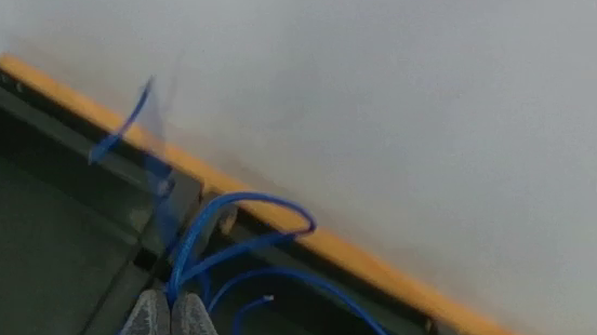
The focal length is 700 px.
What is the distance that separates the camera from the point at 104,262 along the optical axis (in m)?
0.291

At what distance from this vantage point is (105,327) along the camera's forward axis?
21.0 cm

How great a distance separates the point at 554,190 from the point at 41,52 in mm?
209

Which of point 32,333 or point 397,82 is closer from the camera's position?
point 397,82

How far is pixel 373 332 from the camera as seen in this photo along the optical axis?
282 millimetres

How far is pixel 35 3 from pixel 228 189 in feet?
0.383

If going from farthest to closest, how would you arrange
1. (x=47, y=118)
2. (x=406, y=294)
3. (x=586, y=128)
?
(x=406, y=294) > (x=47, y=118) > (x=586, y=128)

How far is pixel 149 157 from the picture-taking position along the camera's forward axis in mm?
276

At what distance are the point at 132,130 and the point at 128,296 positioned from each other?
12.0 centimetres

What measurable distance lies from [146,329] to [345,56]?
131 mm

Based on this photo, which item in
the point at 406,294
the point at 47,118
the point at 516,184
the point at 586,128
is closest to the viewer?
the point at 586,128

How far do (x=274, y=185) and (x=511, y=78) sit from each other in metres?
0.133

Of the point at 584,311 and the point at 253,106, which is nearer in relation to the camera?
the point at 253,106

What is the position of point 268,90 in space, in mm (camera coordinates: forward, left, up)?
(256, 12, 27)

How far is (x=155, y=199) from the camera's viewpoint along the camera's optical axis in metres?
0.256

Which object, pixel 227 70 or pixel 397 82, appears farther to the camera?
pixel 227 70

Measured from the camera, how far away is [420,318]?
290 millimetres

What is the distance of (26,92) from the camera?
0.893 feet

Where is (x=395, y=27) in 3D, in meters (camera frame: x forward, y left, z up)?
(0.205, -0.025, 0.038)

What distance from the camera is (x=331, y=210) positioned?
12.30 inches

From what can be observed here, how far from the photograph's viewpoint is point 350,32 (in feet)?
0.703

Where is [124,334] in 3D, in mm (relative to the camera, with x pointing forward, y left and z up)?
(112, 29, -28)

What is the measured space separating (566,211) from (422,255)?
0.080m
